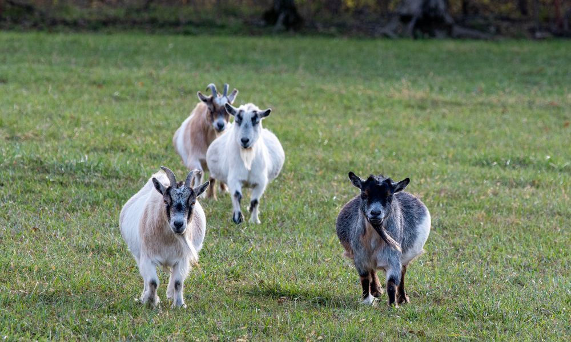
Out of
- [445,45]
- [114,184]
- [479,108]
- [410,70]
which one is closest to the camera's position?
[114,184]

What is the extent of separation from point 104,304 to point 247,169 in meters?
6.05

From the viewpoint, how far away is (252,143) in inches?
664

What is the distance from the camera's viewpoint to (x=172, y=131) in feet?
83.6

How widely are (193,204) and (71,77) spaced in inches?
940

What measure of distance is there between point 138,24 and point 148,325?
4604 cm

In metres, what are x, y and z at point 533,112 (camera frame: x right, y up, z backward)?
(5.63, 1.34, -33.28)

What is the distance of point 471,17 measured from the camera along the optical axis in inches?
2586

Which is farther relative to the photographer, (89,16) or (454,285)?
(89,16)

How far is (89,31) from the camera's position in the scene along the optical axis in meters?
52.6

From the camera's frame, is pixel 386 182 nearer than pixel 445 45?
Yes

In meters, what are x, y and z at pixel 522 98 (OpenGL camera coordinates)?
(5.87, 1.80, -36.19)

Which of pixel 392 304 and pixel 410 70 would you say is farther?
pixel 410 70

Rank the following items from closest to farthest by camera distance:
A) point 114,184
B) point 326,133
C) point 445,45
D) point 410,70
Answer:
point 114,184, point 326,133, point 410,70, point 445,45

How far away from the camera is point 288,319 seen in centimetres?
1123

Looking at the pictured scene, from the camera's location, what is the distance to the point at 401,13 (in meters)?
59.4

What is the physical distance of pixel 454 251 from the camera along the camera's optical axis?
15633 millimetres

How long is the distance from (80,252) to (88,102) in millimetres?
16228

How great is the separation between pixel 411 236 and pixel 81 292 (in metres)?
2.84

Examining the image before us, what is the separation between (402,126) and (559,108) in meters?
6.87

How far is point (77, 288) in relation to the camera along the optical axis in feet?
39.4

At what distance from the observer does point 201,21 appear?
57.9 metres

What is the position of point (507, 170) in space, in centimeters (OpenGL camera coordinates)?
(347, 1, -2286)
